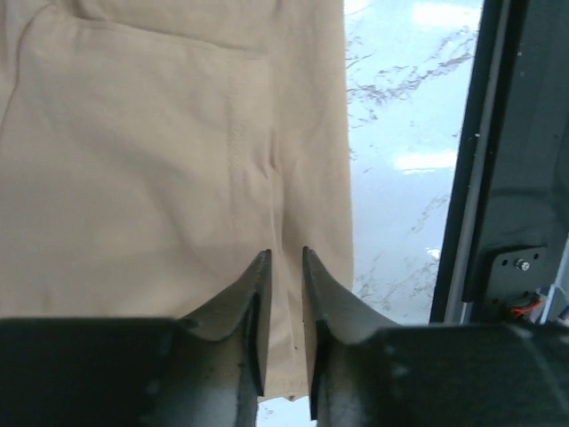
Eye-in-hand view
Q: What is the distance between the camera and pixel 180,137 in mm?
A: 188 millimeters
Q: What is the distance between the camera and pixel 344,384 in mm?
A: 56 millimeters
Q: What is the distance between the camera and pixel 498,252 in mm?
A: 308 millimeters
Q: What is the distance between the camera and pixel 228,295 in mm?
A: 95 millimeters
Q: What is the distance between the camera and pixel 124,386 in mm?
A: 31 millimeters
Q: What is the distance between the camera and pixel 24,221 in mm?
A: 167 millimeters
